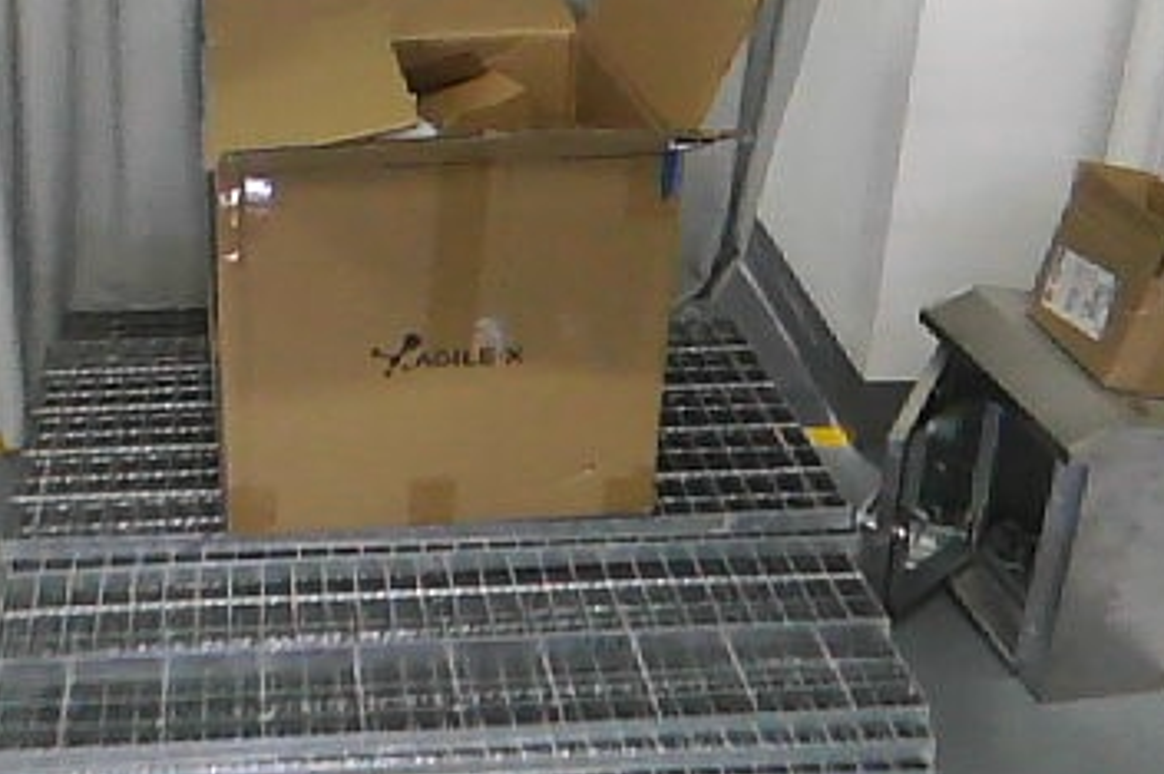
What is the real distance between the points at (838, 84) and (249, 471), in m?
1.18
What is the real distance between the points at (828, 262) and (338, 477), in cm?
106.2
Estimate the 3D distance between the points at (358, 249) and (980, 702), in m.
0.95
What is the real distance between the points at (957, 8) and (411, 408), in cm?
95.8
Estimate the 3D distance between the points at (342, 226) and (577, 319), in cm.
27.8
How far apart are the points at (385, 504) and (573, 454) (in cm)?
21.8
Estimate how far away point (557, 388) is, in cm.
178.6
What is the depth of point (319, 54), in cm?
191.7
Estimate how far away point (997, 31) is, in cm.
215.5
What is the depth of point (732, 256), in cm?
234.7
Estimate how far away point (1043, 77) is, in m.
2.18
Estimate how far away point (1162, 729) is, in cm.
190.8
